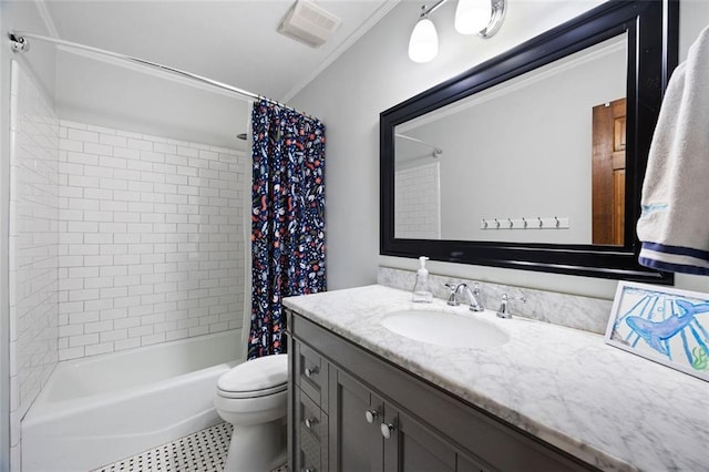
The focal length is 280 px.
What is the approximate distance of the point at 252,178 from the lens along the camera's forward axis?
184cm

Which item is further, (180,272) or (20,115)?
(180,272)

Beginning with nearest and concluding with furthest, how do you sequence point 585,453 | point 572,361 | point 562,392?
point 585,453 → point 562,392 → point 572,361

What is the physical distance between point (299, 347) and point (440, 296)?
0.66 meters

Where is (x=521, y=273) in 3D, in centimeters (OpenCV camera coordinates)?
(61, 14, 104)

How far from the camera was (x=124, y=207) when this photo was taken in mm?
2148

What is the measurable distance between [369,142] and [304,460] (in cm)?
163

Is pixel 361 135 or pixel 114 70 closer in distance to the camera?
pixel 361 135

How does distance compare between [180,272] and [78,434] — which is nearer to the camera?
[78,434]

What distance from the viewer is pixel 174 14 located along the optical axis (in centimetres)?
163

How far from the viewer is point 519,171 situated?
1058 millimetres

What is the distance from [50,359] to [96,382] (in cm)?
35

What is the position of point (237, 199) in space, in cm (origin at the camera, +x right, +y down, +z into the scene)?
(-110, -34, 265)

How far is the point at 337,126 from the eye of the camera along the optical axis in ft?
6.52

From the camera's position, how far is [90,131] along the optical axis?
2.03 m

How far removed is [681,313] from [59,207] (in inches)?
119

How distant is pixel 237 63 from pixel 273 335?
6.48 feet

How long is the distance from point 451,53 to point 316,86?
1.25 meters

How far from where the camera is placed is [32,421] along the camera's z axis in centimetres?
131

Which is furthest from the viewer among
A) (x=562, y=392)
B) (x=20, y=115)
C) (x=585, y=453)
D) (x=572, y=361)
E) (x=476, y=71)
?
(x=20, y=115)

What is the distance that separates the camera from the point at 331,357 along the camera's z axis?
0.97m

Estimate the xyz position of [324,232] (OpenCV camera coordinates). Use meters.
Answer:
(-0.23, -0.03, 2.10)

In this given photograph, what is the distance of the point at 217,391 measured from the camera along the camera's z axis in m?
1.40
